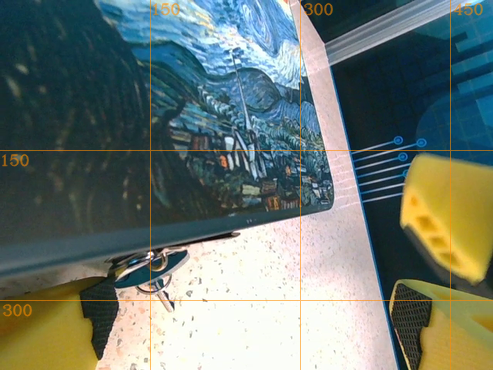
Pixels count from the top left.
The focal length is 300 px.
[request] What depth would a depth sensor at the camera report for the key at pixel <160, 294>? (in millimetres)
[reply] 133
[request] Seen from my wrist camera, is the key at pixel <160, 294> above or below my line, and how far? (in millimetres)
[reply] 31 down
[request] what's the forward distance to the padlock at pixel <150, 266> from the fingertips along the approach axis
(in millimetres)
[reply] 22
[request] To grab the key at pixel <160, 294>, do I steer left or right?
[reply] left
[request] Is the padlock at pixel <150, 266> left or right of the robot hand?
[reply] left
